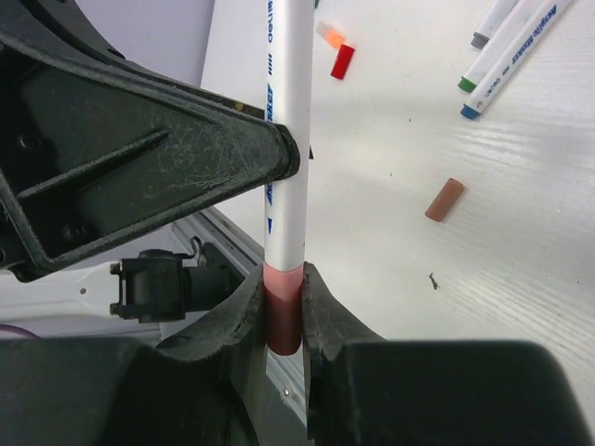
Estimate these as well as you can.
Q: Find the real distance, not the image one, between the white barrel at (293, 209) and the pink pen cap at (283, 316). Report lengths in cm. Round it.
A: Approximately 3 centimetres.
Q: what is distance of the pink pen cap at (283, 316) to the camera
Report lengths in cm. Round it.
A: Approximately 11 centimetres.
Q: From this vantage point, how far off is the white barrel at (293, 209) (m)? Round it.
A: Approximately 0.10 metres.
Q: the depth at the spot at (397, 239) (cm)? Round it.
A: Approximately 29 centimetres.
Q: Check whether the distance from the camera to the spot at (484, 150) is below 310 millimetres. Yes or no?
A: Yes.
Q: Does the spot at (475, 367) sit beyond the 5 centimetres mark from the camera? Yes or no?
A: No.
